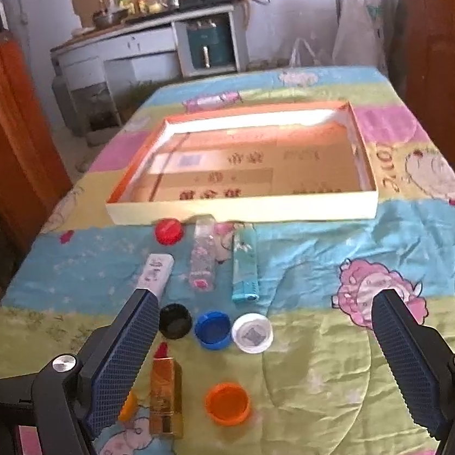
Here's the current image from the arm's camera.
Q: With zero at the image's left edge, would a horizontal ruler reading at the red bottle cap @ column 169, row 230 exceed one at the white cap @ column 251, row 330?
A: No
Q: For someone opposite the camera, to bring the red bottle cap @ column 169, row 230 closer to the white cap @ column 251, row 330, should I say move it to your right or left?
A: Left
Q: With a dark bar growing down from the image's top, would the white cap @ column 251, row 330 stay uncovered longer than the red bottle cap @ column 169, row 230?
A: Yes
